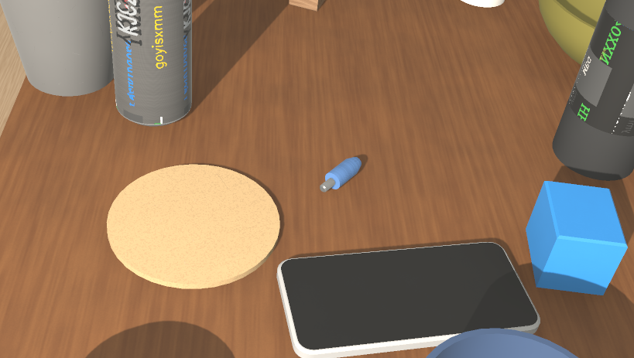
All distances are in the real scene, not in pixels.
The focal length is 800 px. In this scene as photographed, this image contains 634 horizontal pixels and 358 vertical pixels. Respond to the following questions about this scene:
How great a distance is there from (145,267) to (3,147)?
147 mm

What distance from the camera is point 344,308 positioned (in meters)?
0.439

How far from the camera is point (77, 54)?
54.5cm

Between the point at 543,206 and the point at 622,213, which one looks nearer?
the point at 543,206

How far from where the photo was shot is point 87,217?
1.582 ft

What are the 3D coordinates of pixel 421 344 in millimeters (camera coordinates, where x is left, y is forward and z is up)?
(-56, 430, -89)

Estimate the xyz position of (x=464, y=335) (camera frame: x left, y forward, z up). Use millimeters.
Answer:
(-63, 342, -67)

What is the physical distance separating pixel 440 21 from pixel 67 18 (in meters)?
0.334

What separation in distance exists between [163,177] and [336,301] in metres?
0.146

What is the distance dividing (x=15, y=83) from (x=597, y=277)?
1707 millimetres

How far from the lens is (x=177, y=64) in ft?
1.728

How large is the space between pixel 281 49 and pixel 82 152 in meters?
0.195

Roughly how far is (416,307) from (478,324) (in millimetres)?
35

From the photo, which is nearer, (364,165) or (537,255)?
(537,255)

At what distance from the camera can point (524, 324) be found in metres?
0.444

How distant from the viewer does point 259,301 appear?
1.466 feet

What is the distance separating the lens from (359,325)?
1.413 ft

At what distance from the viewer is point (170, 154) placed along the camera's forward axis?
1.754 feet

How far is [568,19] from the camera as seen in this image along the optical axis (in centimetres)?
61.3

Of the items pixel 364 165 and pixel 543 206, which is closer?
pixel 543 206

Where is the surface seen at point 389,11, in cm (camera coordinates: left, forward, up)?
(-6.5, 71.3, 14.9)
